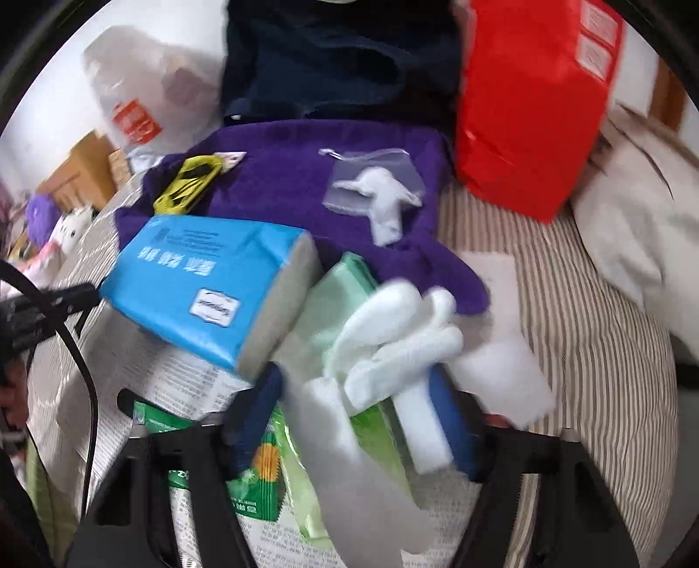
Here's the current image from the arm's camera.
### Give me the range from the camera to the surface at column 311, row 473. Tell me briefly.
About 9.1 centimetres from the camera.

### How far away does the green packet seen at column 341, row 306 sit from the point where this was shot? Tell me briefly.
Depth: 15.3 centimetres.

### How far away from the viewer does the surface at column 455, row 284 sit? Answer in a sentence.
The depth is 16.2 centimetres.

